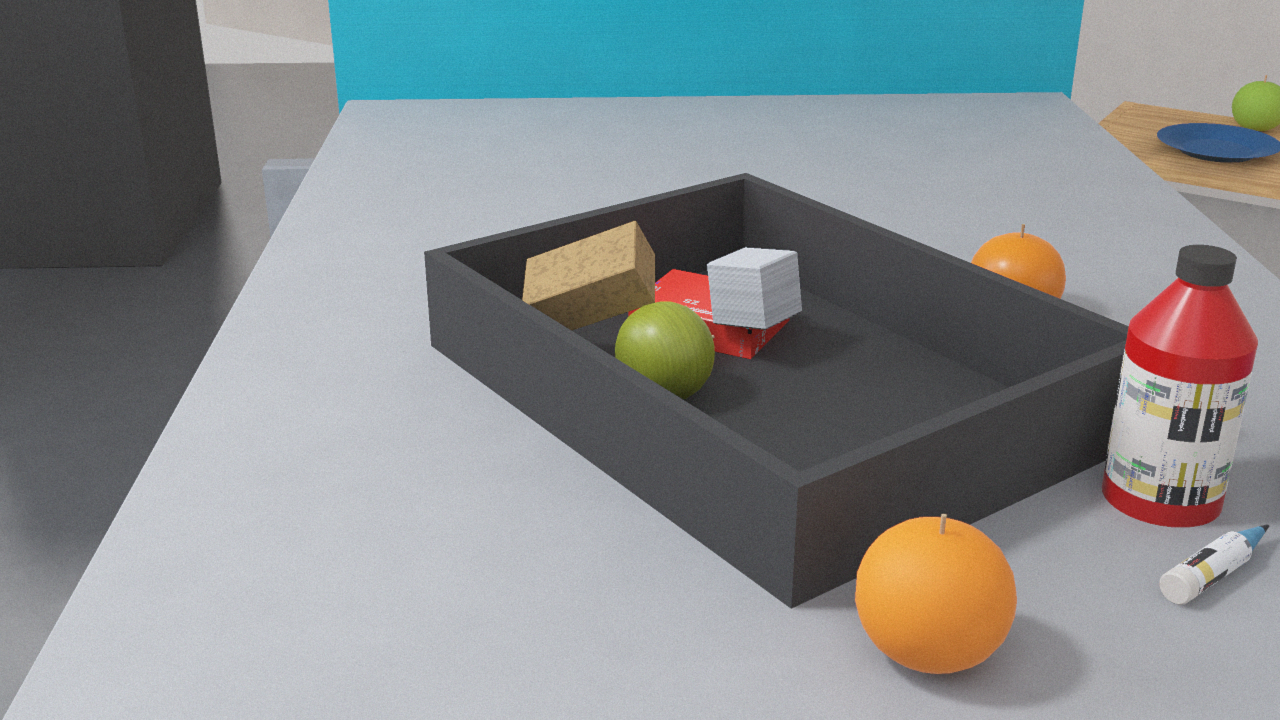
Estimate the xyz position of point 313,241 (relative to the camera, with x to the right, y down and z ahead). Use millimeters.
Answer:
(-287, -104, 1217)

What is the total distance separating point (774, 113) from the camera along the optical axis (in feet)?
5.164

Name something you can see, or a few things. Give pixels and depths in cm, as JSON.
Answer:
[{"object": "bottle", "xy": [1181, 396], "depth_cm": 77.0}, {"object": "block", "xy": [754, 288], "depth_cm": 95.4}]

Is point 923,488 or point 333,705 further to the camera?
point 923,488

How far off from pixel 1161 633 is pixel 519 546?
34.8cm

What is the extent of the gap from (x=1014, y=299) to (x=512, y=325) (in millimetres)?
337

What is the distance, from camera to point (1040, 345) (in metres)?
0.926

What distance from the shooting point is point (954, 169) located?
1.394 metres

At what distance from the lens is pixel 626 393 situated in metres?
0.815

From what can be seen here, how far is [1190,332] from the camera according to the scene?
29.98 inches

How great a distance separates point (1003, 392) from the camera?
0.796 metres

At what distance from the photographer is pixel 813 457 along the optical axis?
34.34 inches

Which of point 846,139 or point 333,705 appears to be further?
point 846,139

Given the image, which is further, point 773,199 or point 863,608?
point 773,199

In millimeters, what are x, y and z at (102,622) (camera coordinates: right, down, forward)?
(-281, 137, 725)

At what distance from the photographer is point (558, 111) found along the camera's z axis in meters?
1.582

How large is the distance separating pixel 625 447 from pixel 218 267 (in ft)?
9.173

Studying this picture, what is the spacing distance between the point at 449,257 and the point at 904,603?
18.08 inches
